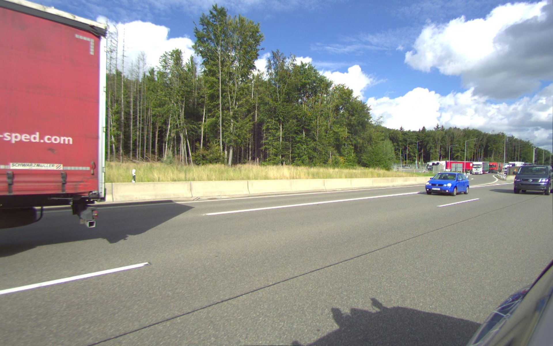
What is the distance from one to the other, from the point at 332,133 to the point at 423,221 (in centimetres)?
6445

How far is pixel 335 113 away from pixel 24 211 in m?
72.5

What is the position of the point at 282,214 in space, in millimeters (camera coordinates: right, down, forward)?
(314, 1405, 9400)

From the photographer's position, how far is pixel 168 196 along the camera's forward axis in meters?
13.4

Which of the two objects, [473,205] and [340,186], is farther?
[340,186]

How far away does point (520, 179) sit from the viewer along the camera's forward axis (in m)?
20.0

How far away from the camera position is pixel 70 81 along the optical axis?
15.6 ft

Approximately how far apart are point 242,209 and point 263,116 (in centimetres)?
5279

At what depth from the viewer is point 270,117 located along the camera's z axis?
60.2m

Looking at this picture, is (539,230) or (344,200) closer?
(539,230)

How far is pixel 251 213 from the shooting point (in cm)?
949

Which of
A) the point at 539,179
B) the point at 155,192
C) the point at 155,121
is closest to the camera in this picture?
the point at 155,192

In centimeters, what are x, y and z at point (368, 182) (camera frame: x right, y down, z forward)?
(848, 109, 2528)

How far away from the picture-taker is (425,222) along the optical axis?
26.8ft

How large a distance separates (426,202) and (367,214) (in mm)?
5310

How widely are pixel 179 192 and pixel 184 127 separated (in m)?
43.7

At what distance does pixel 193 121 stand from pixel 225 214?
5399cm

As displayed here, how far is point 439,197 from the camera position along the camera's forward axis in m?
15.7

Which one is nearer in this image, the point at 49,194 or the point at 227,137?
the point at 49,194

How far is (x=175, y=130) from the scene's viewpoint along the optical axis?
172 ft

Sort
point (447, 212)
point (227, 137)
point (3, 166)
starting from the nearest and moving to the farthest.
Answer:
point (3, 166)
point (447, 212)
point (227, 137)

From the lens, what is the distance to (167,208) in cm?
1065

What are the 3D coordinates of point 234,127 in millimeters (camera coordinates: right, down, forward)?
(-6699, -7117, 50173)
